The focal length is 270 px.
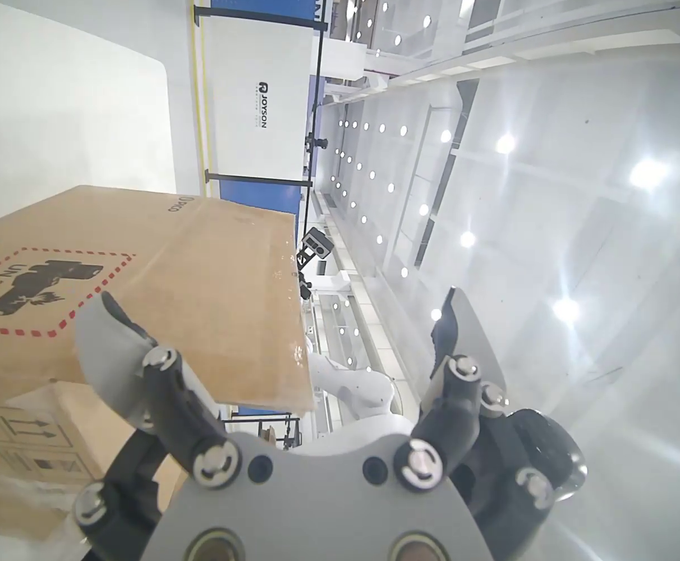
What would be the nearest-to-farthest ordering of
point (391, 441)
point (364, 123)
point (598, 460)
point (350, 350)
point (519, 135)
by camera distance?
point (391, 441) < point (598, 460) < point (519, 135) < point (350, 350) < point (364, 123)

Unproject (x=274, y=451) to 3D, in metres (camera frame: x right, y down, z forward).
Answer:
(-0.015, 0.040, 0.061)

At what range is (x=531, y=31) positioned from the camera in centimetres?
390.7

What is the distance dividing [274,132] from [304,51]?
73.1cm

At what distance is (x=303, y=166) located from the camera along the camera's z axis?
112.81 inches

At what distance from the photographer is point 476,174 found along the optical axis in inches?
215.41

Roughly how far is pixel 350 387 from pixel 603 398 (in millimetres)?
4574

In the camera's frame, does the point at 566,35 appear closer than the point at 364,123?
Yes

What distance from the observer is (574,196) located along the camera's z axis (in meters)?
4.142

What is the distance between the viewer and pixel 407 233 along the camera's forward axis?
6938 mm

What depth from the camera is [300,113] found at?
2.577 m

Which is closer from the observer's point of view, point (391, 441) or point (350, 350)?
point (391, 441)

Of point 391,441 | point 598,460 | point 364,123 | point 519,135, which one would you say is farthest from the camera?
point 364,123

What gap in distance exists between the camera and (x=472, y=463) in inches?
3.17

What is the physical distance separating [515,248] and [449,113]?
3312mm

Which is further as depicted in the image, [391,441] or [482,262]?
[482,262]

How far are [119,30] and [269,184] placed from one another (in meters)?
1.814

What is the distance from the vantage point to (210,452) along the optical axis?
0.058m

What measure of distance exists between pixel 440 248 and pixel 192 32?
18.197ft

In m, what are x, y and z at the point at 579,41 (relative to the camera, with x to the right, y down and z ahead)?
(3.374, -3.331, 3.528)

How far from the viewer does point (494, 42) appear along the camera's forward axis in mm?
4388

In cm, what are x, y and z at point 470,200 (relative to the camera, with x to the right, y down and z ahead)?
(265.2, -162.7, 560.0)

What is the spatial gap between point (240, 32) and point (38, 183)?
2.843 m
